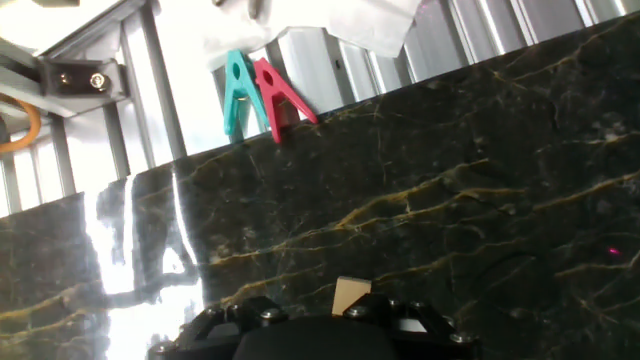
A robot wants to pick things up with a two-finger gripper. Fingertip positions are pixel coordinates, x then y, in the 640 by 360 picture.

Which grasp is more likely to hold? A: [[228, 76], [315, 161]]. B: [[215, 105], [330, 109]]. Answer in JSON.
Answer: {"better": "B", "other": "finger_hits_object"}

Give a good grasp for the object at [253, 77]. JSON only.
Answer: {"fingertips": [[215, 99], [332, 112]]}

